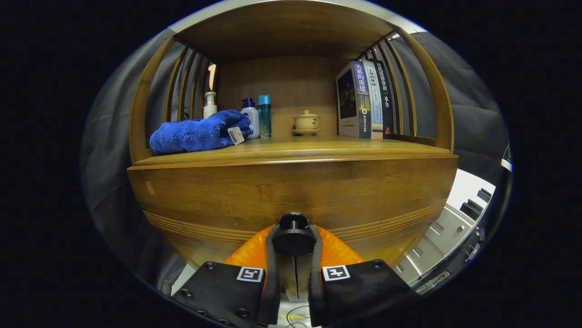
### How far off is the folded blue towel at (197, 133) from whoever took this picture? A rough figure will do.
0.18 meters.

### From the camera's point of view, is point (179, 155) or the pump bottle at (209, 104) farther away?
The pump bottle at (209, 104).

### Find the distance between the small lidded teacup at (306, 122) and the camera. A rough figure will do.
0.41 meters.

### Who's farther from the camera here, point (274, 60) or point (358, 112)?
Point (274, 60).

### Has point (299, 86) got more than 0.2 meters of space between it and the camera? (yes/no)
Yes.

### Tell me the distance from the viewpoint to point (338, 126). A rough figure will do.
0.51 meters.

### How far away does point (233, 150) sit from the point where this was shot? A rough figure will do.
0.17 meters.

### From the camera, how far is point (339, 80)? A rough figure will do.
0.40 meters.

